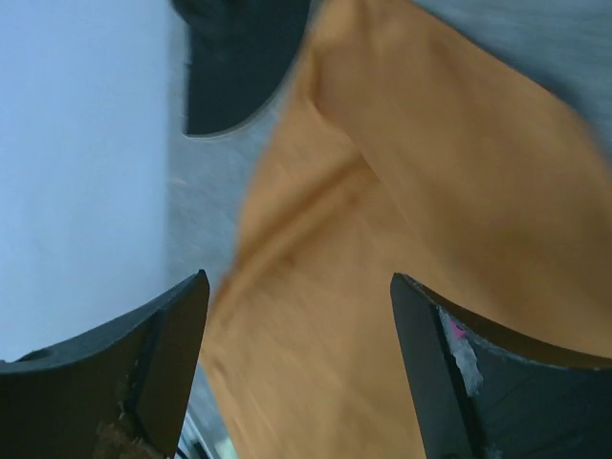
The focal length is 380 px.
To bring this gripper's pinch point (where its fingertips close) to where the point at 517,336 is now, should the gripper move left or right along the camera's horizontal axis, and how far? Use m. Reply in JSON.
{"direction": "right", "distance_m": 0.051}

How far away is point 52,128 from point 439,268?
508 mm

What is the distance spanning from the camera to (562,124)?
0.486 ft

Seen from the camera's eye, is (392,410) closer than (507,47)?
No

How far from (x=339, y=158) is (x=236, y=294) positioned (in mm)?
203

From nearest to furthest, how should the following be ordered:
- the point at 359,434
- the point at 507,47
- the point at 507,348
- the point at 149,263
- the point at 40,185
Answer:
the point at 507,348 < the point at 507,47 < the point at 359,434 < the point at 40,185 < the point at 149,263

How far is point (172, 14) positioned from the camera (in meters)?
0.455

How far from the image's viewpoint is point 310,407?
1.006 feet

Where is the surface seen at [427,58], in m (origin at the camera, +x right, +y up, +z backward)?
(0.064, 0.088, -0.191)

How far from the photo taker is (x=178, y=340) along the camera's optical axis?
0.373 ft

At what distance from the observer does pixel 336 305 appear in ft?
0.878

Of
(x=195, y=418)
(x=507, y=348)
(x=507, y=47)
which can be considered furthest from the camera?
(x=195, y=418)

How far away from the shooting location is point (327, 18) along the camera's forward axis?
0.241m

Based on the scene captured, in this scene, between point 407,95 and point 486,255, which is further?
point 407,95

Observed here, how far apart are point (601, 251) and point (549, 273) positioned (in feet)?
0.068

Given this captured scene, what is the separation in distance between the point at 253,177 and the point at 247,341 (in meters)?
0.168

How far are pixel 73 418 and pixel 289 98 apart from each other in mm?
260

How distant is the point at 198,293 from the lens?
0.443ft

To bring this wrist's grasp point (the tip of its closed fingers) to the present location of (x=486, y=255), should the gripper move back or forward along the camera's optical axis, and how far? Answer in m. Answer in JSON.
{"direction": "forward", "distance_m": 0.029}

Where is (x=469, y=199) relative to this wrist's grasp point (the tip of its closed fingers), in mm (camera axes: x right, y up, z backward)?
(82, 36, -33)

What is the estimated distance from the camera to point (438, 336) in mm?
100

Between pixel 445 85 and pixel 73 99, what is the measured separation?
18.93 inches

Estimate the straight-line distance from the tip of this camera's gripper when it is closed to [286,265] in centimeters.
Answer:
16.2

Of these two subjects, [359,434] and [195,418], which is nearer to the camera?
[359,434]

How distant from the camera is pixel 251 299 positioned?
365 millimetres

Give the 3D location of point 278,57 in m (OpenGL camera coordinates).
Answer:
(-0.019, 0.128, -0.275)

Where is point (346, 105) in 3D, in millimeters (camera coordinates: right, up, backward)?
(27, 80, -239)
